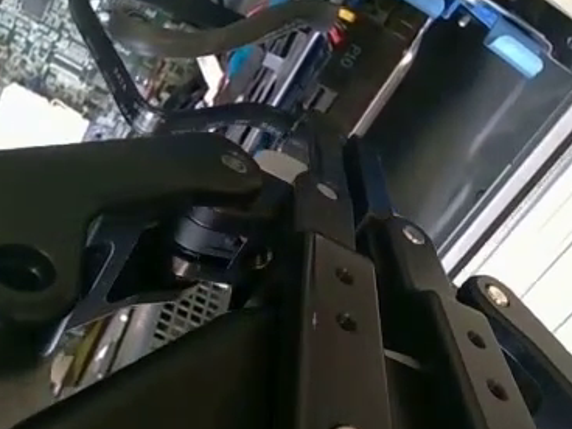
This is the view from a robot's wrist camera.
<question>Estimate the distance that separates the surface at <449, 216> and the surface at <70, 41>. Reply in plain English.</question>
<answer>21.4 centimeters or so.</answer>
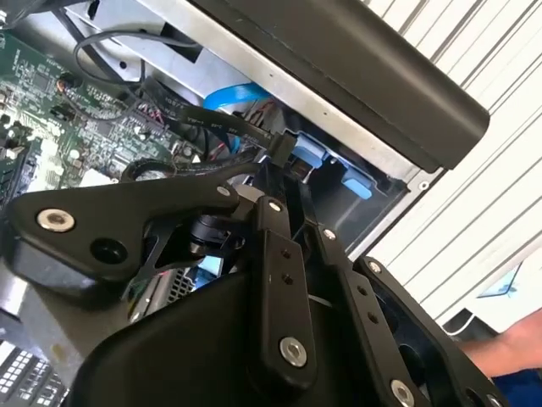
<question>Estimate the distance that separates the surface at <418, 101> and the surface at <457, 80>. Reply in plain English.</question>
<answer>19.7 centimeters or so.</answer>
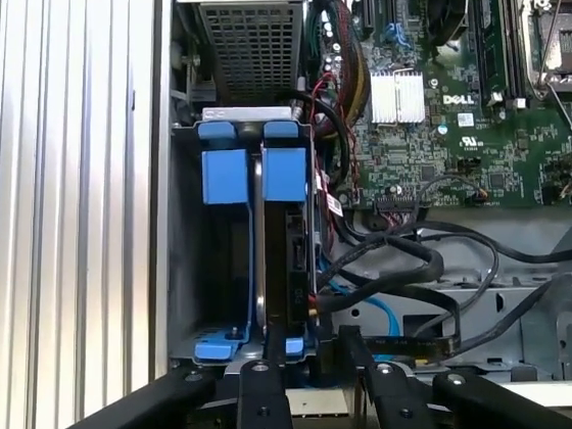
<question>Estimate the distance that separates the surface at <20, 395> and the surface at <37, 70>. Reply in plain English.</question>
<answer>28.5 centimeters or so.</answer>
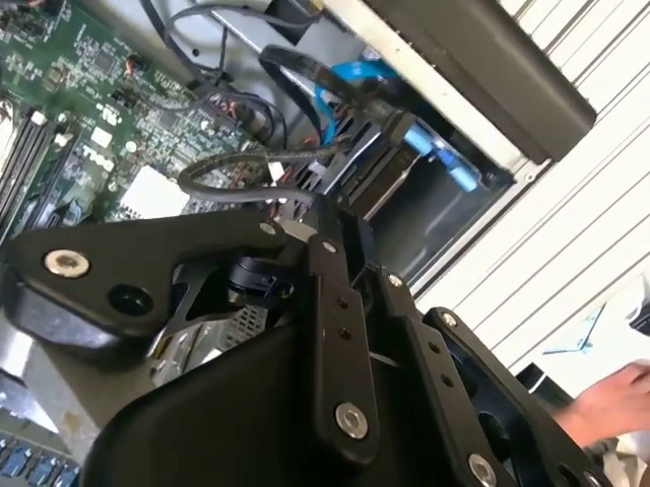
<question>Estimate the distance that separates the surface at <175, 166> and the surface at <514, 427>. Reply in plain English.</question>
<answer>31.8 centimeters or so.</answer>
